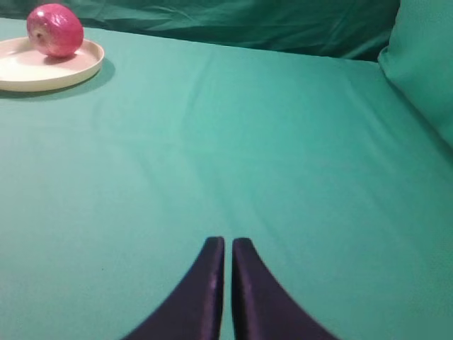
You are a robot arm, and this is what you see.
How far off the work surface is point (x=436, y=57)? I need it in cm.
7.3
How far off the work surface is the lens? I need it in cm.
23.5
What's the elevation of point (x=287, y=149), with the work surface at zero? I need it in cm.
0.0
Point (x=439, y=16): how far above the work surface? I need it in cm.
11.8
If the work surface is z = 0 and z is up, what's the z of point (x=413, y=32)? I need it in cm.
8.0
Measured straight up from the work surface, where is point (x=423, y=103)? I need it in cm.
1.5
